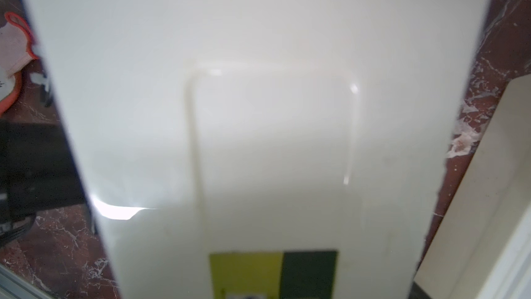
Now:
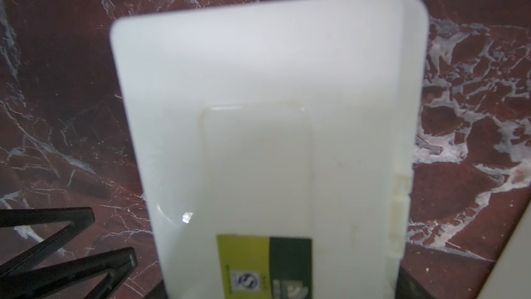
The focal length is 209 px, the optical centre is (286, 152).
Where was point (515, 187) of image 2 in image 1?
[458, 155]
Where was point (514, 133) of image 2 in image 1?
[454, 111]
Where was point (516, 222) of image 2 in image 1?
[460, 184]
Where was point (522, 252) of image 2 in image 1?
[460, 204]
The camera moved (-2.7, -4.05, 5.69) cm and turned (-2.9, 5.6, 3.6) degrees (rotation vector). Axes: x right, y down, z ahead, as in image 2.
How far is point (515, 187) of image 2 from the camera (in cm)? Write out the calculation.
Same point in image 1: (458, 155)
Lens distortion: small
Corrected for the turn = (458, 155) rotated by (2.9, -5.6, -3.6) degrees = (426, 135)
Disparity in x = 426 - 515 = -89 px
Pixels from centre = 426 - 286 = 140 px
Depth = (focal length · move right - pixels from centre · move ahead) / disparity = (209 · (-2.7) - 140 · 5.69) / (-89) = (-564.3 - 796.6) / (-89) = -1360.9 / (-89) = 15.3 cm
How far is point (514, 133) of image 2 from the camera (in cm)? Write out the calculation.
Same point in image 1: (454, 111)
Lens distortion: small
Corrected for the turn = (454, 111) rotated by (2.9, -5.6, -3.6) degrees = (421, 94)
Disparity in x = 421 - 514 = -93 px
Pixels from centre = 421 - 286 = 135 px
Depth = (focal length · move right - pixels from centre · move ahead) / disparity = (209 · (-2.7) - 135 · 5.69) / (-93) = (-564.3 - 768.15) / (-93) = -1332.45 / (-93) = 14.3 cm
